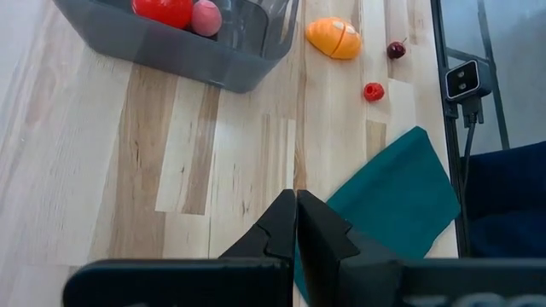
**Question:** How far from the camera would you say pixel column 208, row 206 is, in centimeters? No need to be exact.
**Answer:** 26 cm from the camera.

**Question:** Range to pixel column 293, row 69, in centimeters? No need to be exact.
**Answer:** The depth is 33 cm.

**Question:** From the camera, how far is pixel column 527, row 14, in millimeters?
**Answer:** Maybe 2349 mm.

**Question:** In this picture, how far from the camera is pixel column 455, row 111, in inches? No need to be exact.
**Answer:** I'd say 15 in.

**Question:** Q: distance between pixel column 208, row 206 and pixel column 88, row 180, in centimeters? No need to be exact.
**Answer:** It's about 11 cm.

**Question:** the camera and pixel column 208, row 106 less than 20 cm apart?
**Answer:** No.

